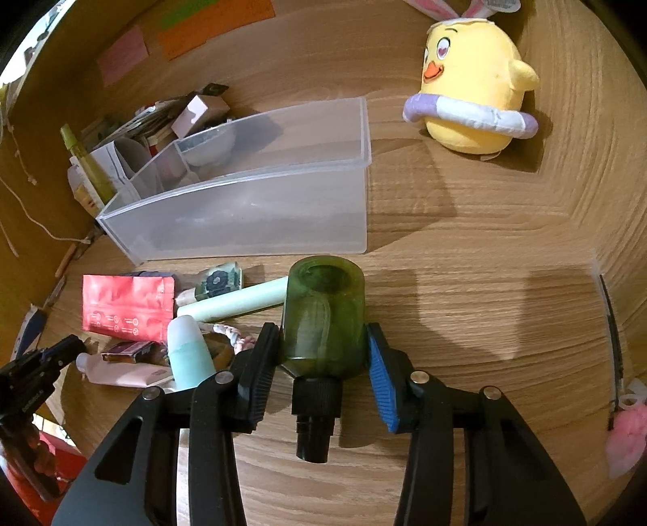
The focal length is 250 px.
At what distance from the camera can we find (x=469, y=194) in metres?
0.198

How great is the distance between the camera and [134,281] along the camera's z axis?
0.168 metres

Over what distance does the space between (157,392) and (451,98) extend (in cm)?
28.6

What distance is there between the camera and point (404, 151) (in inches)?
10.57

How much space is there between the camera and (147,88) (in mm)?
293

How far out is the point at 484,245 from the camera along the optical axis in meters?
0.159

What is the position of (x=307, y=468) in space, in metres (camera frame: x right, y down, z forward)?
(-0.006, 0.099, 0.096)

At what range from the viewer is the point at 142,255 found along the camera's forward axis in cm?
22.3

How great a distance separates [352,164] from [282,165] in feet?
0.648

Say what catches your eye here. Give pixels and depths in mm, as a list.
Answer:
- empty frosted plastic bin [250, 210]: 157 mm
- yellow chick plush [472, 85]: 155 mm
- green translucent bottle [323, 320]: 101 mm

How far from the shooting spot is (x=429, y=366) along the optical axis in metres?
0.118

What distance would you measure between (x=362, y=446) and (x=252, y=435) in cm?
5.9

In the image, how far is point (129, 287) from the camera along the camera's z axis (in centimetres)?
16.7

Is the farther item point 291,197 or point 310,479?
point 291,197

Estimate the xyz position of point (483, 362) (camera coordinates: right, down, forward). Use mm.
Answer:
(91, 52, 110)

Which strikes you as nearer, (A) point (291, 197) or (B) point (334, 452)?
(B) point (334, 452)

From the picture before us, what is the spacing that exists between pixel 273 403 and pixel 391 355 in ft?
0.248
